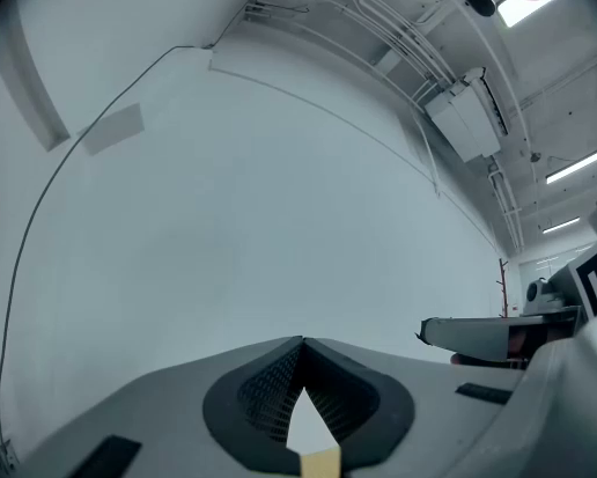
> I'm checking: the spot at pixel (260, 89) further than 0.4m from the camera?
yep
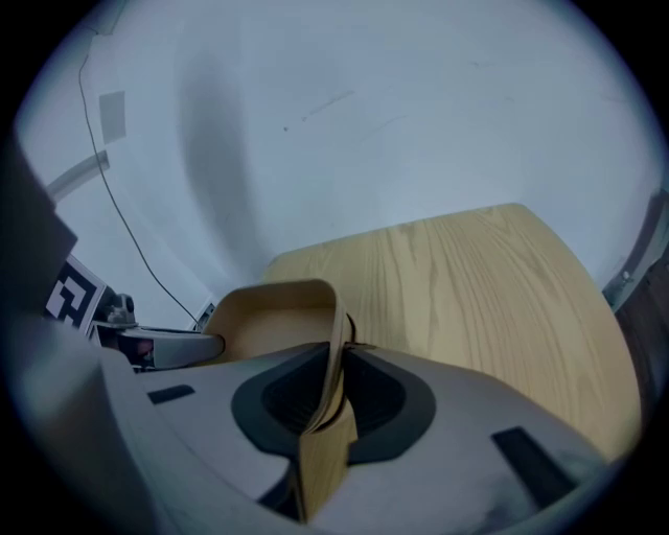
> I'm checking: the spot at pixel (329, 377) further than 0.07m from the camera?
yep
